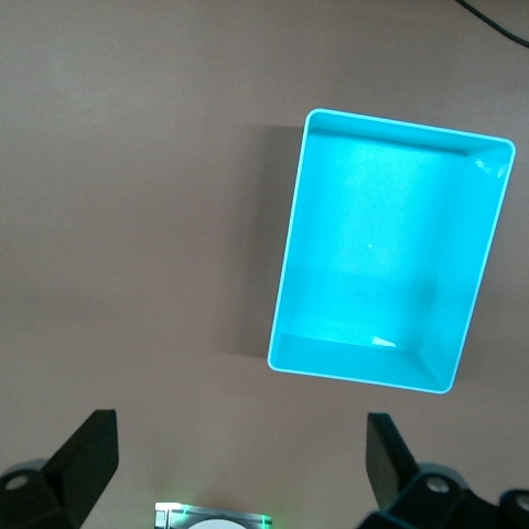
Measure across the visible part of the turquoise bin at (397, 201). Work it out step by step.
Actual size ≈ 25.5 cm
Edge pixels: (288, 237), (483, 269)
Size in the image = √((483 - 288)² + (269 - 237)²) = 198 px
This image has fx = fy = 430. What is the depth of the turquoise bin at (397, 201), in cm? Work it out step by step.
Distance from the camera = focal length · actual size / size in the image = 430 · 25.5 / 198 = 55.4 cm
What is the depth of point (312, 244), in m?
0.605
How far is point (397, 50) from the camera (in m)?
0.548
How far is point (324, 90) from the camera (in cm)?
56.0
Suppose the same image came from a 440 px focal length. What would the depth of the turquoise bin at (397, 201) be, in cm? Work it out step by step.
Distance from the camera = focal length · actual size / size in the image = 440 · 25.5 / 198 = 56.7 cm
